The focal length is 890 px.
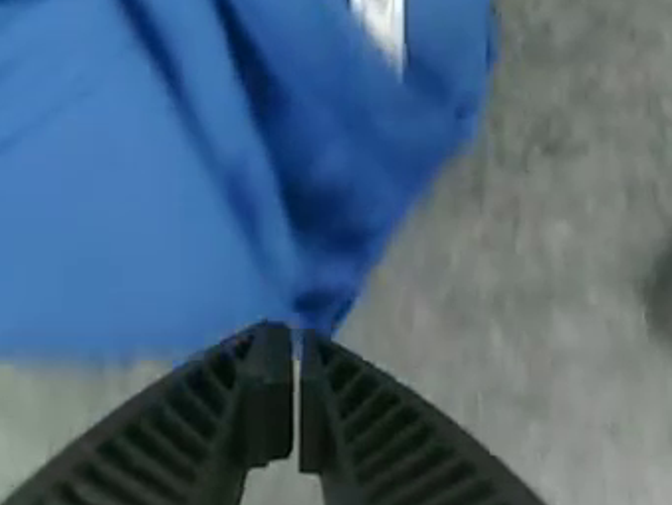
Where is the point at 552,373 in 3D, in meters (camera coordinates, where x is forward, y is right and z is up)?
(0.227, 0.055, -0.030)

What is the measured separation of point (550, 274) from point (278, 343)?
111 millimetres

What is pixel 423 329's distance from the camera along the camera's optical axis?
22.0 centimetres

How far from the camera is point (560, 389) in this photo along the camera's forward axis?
8.96 inches

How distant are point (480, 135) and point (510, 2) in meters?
0.032

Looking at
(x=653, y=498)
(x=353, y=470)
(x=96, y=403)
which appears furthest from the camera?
(x=653, y=498)

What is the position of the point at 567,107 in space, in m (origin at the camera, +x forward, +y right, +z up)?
(0.216, 0.057, 0.035)

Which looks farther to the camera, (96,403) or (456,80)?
(96,403)

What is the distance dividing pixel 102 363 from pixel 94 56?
73 millimetres

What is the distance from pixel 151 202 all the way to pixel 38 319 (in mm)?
37

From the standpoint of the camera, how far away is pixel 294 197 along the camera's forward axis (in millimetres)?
183

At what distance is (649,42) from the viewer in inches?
8.51

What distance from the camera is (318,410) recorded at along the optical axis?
0.392ft

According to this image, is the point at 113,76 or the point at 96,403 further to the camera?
the point at 96,403

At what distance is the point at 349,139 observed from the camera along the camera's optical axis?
0.184 meters

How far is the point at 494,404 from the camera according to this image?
0.741ft

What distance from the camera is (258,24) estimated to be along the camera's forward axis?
176mm

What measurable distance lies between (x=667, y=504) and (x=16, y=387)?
165 millimetres

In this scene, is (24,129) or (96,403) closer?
(24,129)

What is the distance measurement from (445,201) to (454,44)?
54 millimetres

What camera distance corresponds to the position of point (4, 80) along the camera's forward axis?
172 millimetres

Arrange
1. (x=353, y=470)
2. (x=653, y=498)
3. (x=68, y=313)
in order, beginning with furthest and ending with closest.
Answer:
(x=653, y=498) → (x=68, y=313) → (x=353, y=470)

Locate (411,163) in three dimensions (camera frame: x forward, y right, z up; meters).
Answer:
(0.184, 0.016, 0.019)
